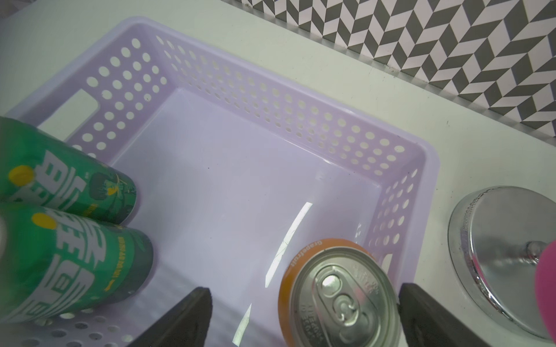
Checking: how far is the orange can at [343, 300] from my camera right now?
Answer: 9.4 centimetres
whether the surface at [68, 146] is farther from the viewer than the surface at [138, 106]
Answer: nope
Estimate the distance that separates the surface at [68, 146] and the orange can at [343, 300].
Answer: 24.2 centimetres
Report the point-to-point distance between the surface at [138, 106] and the surface at [487, 61].
Answer: 46.2 centimetres
